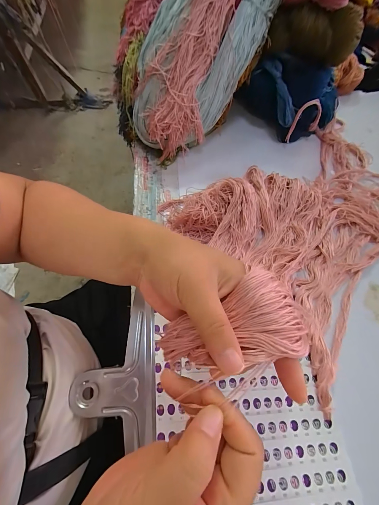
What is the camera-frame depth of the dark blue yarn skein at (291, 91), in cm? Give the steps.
Edges: (234, 96), (337, 96)
Real size across the line of sight: about 19.9 cm
Apparent size = 337 - 234 = 103 px
Focal length: about 230 px
Distance from the camera = focal length * real size / apparent size = 230 * 19.9 / 103 = 44.4 cm
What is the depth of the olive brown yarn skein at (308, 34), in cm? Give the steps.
Edges: (268, 34), (362, 34)
Real size across the line of sight: about 15.1 cm
Apparent size = 362 - 268 = 94 px
Distance from the camera = focal length * real size / apparent size = 230 * 15.1 / 94 = 36.9 cm
